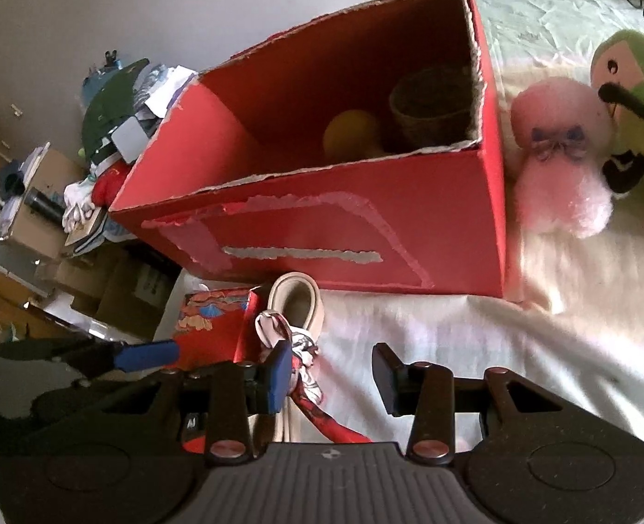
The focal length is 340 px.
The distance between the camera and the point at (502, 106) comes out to 27.2 cm.
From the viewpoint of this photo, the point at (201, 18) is 64.3 cm away.
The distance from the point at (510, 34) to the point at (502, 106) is 16.6 cm.
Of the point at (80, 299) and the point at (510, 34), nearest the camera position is the point at (510, 34).
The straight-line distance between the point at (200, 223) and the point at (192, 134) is 17.8 cm.
